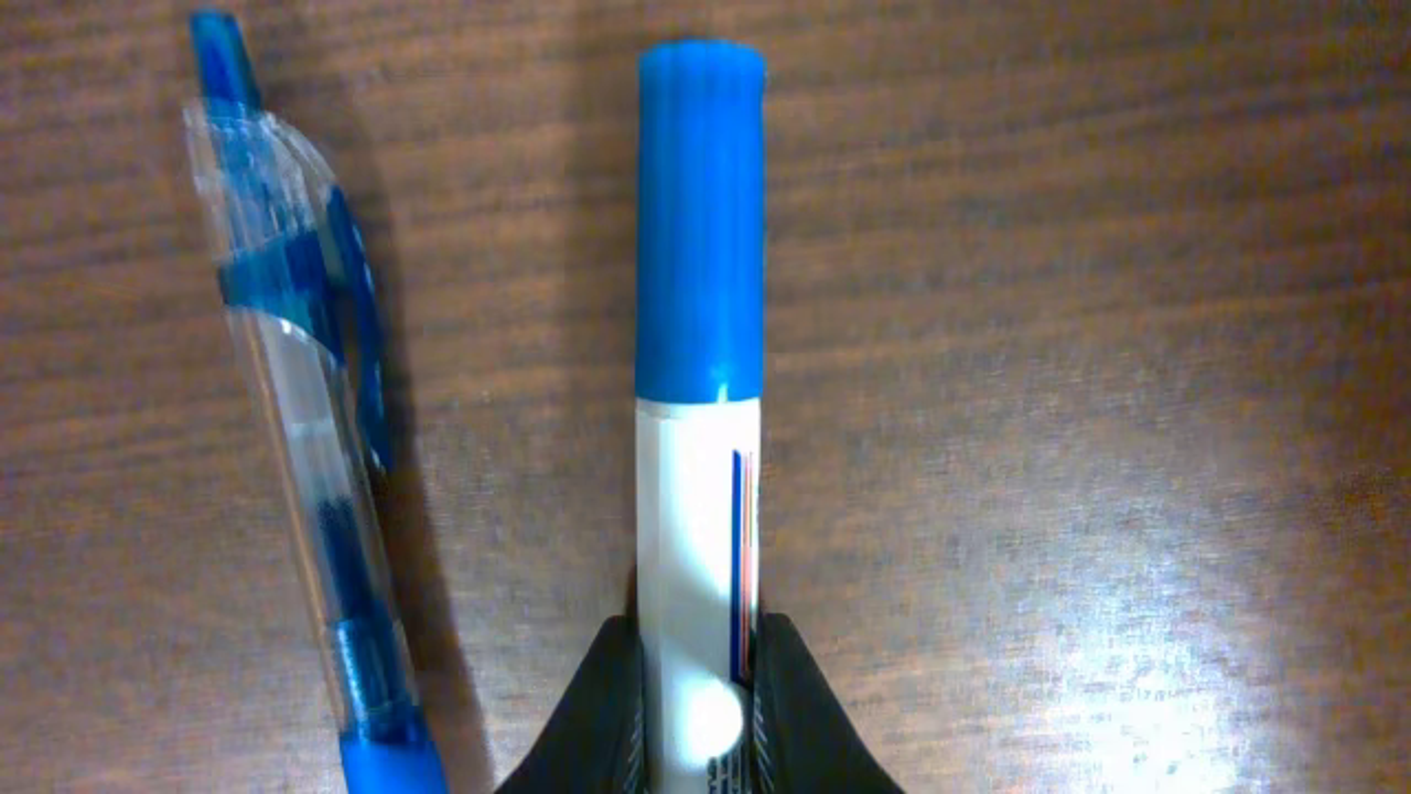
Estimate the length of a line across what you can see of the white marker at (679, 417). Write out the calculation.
True size ≈ 1.4 cm
Edge pixels: (637, 417), (759, 418)
Size in pixels = √((759 − 637)² + (418 − 417)²) = 122 px
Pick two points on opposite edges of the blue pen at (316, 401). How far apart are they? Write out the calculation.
True size ≈ 1.6 cm
Edge pixels: (260, 415), (381, 387)
Size in pixels = √((381 − 260)² + (415 − 387)²) = 124 px
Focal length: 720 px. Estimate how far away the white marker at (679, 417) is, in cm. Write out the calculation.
Depth = focal length × true size ÷ size in pixels = 720 × 1.4 ÷ 122 = 8.3 cm
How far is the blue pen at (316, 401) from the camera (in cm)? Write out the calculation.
Depth = focal length × true size ÷ size in pixels = 720 × 1.6 ÷ 124 = 9.3 cm
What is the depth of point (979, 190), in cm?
9.2
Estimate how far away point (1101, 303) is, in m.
0.094
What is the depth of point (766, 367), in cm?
9.6
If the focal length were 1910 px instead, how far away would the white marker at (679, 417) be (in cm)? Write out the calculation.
Depth = focal length × true size ÷ size in pixels = 1910 × 1.4 ÷ 122 = 21.9 cm
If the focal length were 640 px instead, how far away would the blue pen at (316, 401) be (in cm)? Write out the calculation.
Depth = focal length × true size ÷ size in pixels = 640 × 1.6 ÷ 124 = 8.3 cm
